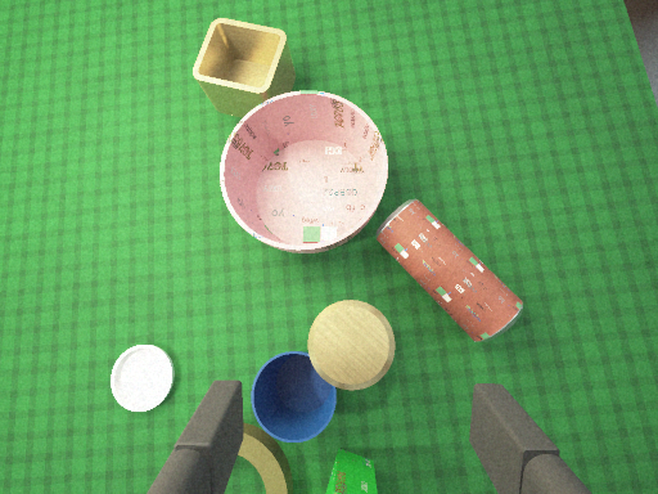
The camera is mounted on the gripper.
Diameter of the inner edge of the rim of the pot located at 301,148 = 140 millimeters
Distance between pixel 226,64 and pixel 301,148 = 129 millimeters
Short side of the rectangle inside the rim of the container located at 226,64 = 60 millimeters
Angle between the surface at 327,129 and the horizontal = 76 deg
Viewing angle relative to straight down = 12 deg
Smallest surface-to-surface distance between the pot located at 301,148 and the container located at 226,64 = 17 millimeters
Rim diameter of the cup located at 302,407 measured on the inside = 64 millimeters
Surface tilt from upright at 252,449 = 90 deg
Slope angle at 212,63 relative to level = 90 deg
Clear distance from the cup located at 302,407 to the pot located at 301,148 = 82 millimeters
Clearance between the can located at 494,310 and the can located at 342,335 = 49 millimeters
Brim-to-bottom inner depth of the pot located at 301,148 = 64 millimeters
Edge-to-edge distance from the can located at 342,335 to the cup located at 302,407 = 4 millimeters
